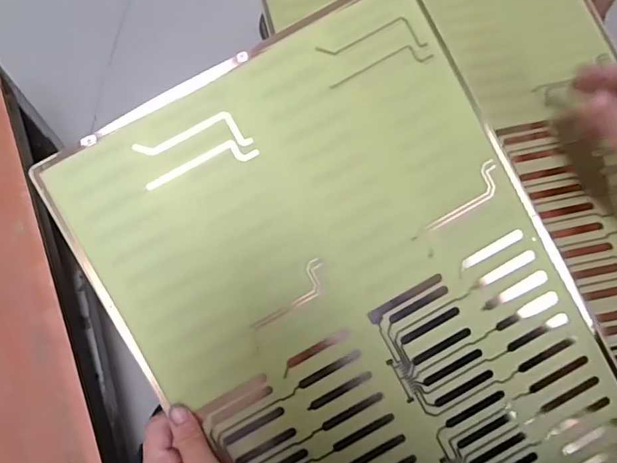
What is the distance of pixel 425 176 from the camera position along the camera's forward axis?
1.352 feet

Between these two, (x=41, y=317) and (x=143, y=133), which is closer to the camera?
(x=143, y=133)

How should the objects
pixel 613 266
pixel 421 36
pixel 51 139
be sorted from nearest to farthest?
1. pixel 421 36
2. pixel 613 266
3. pixel 51 139

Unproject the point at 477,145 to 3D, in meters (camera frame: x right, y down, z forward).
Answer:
(0.129, -0.068, 0.419)

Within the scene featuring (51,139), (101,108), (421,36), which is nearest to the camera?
(421,36)

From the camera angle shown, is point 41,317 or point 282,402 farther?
point 41,317

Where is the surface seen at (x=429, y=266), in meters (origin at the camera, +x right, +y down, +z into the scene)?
(0.092, 0.028, 0.415)

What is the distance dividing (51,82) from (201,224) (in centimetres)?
89.1

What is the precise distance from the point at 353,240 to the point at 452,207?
0.274ft

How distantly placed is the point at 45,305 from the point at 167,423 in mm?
256

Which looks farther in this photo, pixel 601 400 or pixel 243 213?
pixel 601 400

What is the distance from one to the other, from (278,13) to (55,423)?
513 millimetres

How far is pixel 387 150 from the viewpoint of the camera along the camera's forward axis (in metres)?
0.405

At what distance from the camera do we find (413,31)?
0.408m

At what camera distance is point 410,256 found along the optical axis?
0.411 meters

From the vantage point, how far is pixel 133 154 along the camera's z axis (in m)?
0.359

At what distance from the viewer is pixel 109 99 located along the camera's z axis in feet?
3.276

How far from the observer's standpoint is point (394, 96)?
1.335 feet

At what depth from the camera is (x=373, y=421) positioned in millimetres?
407

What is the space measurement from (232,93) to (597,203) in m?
0.343

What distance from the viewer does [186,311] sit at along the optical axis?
37.3 centimetres

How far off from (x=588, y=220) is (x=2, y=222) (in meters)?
0.604

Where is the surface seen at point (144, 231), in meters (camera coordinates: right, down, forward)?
(-0.124, 0.000, 0.364)
